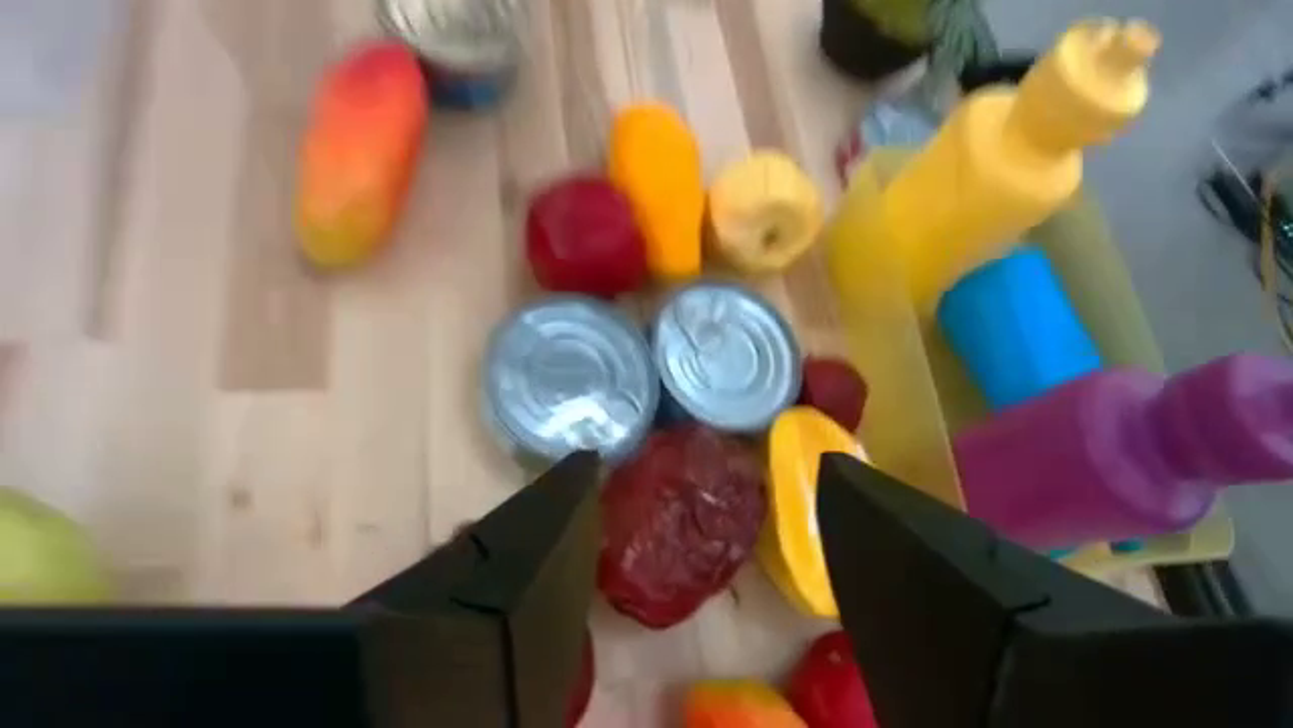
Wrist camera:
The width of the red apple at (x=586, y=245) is 2.4 in.
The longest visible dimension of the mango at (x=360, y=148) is 4.7 in.
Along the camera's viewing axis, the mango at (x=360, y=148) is 12.1 in out.
